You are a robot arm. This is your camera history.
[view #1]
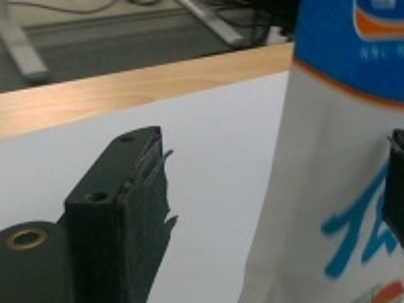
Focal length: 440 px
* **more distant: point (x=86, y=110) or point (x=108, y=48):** point (x=108, y=48)
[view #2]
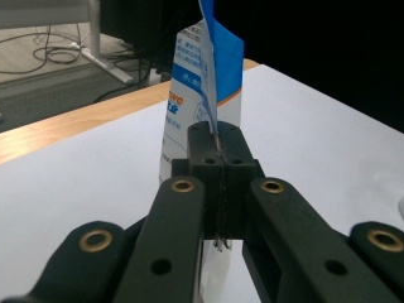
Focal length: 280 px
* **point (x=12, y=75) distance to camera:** 153.7 centimetres
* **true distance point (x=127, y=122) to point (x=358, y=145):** 34.9 centimetres
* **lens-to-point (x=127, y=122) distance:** 34.6 centimetres
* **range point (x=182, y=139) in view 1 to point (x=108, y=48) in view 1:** 145.1 centimetres
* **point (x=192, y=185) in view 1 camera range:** 26.6 centimetres
